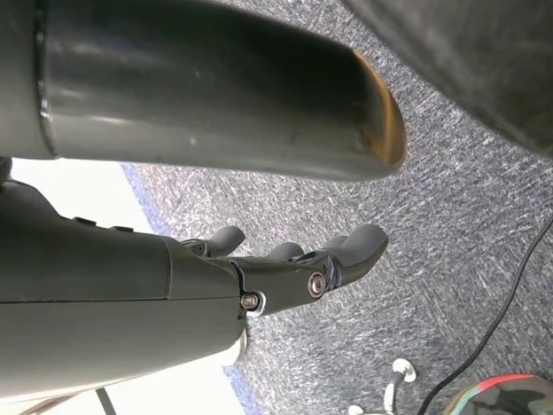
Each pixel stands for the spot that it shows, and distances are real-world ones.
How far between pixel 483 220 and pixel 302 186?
309 mm

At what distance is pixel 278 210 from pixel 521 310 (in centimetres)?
43.3

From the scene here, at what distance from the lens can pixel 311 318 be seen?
785mm

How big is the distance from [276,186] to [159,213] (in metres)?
0.461

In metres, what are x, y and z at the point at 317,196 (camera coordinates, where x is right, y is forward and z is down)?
(0.073, 0.707, -0.020)

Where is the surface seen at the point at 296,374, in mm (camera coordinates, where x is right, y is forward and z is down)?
(43, 854, 362)

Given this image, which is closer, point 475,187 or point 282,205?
point 475,187

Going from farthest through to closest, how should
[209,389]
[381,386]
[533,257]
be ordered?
[209,389], [381,386], [533,257]

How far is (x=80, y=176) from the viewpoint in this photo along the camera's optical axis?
112.6cm

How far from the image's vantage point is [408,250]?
61.1cm

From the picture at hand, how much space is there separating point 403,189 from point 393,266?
128 millimetres

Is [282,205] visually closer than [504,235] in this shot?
No

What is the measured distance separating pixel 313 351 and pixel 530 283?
0.438 m

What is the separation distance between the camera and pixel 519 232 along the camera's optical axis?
1.633 feet

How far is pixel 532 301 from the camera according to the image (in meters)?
0.506

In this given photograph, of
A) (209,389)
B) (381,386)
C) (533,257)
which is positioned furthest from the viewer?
(209,389)

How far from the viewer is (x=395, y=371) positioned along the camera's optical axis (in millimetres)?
676

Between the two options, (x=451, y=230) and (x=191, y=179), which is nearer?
(x=451, y=230)

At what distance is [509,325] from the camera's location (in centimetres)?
53.2

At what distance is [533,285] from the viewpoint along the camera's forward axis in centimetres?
50.0

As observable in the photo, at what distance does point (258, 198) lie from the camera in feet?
2.655

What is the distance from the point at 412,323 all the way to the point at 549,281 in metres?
0.212

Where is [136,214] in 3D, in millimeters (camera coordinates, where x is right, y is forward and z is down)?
(-383, 1091, 18)
